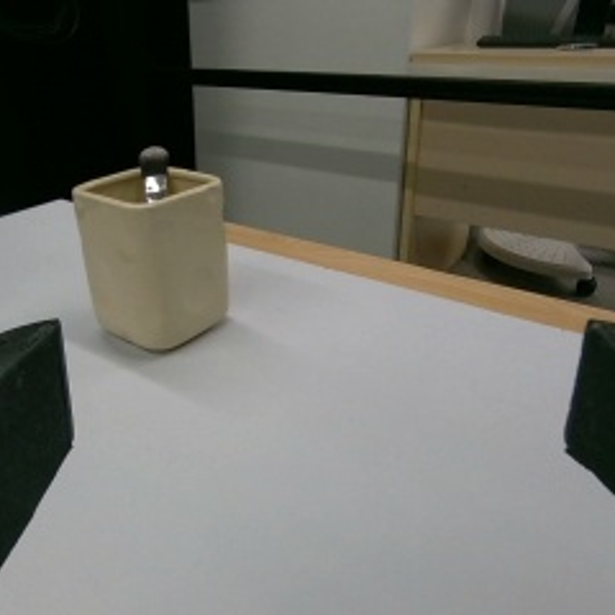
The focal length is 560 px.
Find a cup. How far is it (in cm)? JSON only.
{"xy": [152, 257], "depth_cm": 34.1}
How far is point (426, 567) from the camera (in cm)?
22.8
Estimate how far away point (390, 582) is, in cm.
22.3
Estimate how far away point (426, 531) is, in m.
0.24
